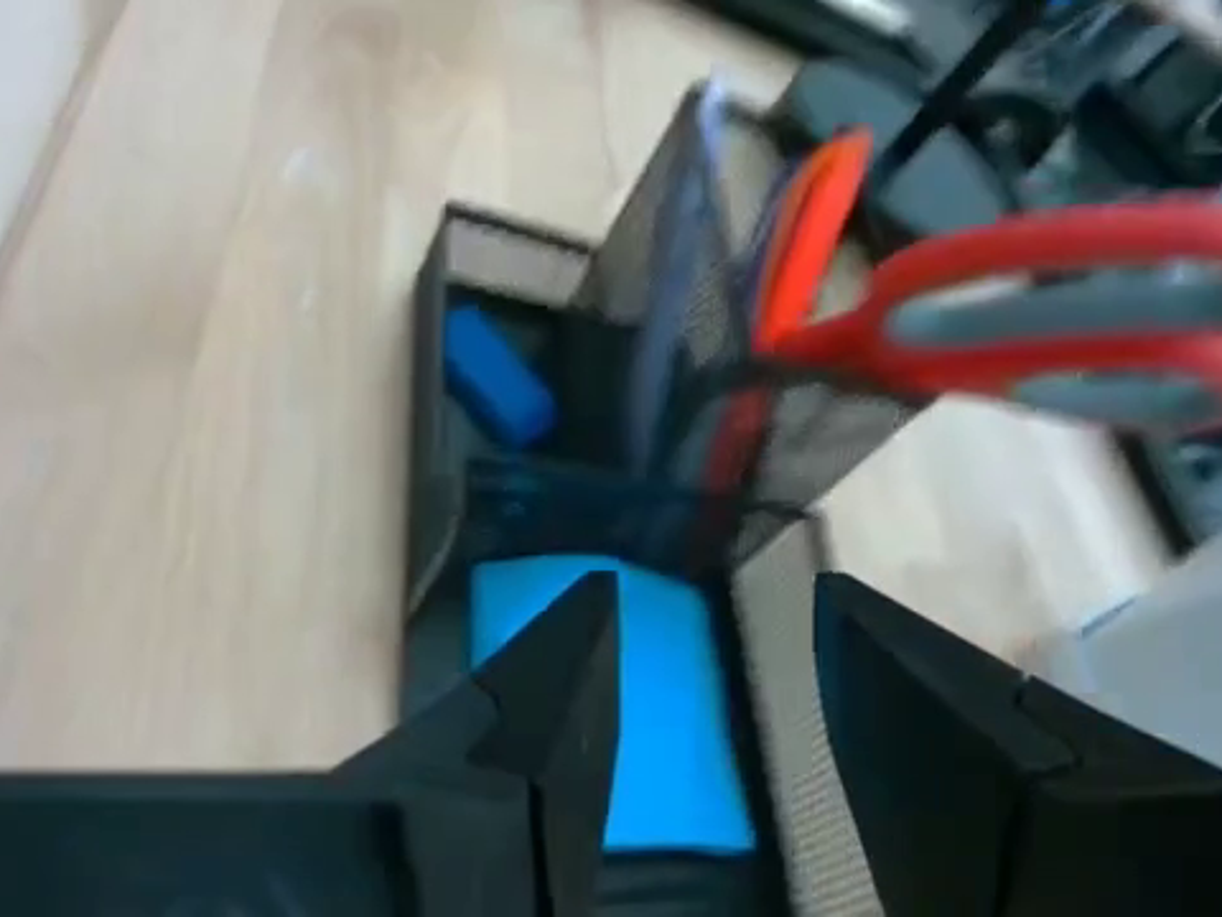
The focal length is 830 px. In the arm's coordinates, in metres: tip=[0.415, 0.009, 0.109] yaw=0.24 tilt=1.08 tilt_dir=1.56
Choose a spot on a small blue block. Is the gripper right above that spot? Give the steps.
Small blue block: pixel (492, 370)
Where the gripper would land: (463, 823)
Error right in the picture ~ -0.012 m (as if seen from straight overhead; perspective puts the point's pixel right of the landing spot)
Error up in the picture ~ 0.131 m
Picture right, in the arm's axes = (cos(yaw), sin(yaw)) = (cos(0.24), sin(0.24)) = (0.971, 0.238)
Picture up, in the arm's axes = (-sin(yaw), cos(yaw)) = (-0.238, 0.971)
Move = error right * picture right + error up * picture up = -0.012 * (0.971, 0.238) + 0.131 * (-0.238, 0.971) = (-0.043, 0.124) m
Target = tip + move = (0.415, 0.009) + (-0.043, 0.124) = (0.372, 0.133) m
Length of the move = sqrt((-0.043)**2 + 0.124**2) = 0.131 m
Lined up (within 0.02 m)? 0.131 >= 0.02, so no
